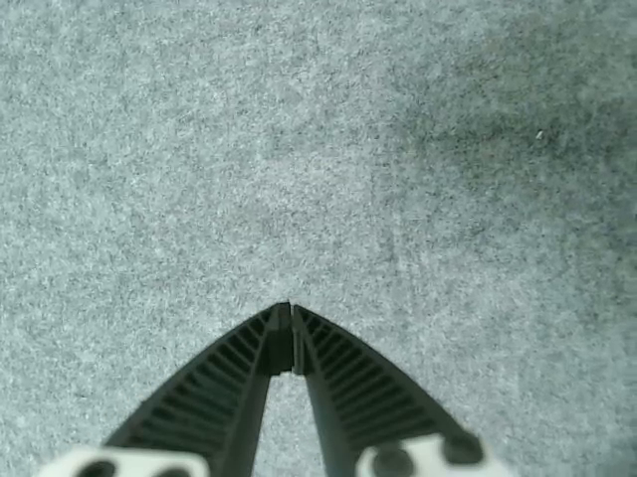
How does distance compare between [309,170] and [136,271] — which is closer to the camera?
[309,170]

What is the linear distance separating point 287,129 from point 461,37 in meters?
0.10

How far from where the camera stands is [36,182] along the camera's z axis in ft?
0.96

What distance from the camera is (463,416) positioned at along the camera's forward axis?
0.23 m

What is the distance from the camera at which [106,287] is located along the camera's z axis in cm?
28.4

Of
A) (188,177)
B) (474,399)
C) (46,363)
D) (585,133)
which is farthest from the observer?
(46,363)

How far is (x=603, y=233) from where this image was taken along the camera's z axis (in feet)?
0.68

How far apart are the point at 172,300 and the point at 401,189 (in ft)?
0.49

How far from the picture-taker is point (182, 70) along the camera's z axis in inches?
10.17

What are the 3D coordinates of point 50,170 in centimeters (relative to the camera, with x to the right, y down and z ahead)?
(-17.0, -4.4, 28.8)

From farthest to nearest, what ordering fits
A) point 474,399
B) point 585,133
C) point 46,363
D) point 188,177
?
point 46,363 → point 188,177 → point 474,399 → point 585,133

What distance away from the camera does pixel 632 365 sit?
0.21m

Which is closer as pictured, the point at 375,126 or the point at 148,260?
the point at 375,126

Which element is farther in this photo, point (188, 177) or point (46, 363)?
point (46, 363)

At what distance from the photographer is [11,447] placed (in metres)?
0.32

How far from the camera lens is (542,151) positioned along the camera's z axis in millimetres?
210

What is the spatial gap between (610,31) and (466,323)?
5.84 inches

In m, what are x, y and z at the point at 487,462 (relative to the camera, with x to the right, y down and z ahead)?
(0.027, 0.035, 0.071)

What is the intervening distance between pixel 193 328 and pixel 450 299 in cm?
14.9

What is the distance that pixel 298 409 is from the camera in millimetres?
254

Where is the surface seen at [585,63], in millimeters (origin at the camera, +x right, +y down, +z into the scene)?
(121, -80, 203)

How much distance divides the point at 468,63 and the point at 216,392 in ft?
0.64

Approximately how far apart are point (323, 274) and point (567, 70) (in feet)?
0.50
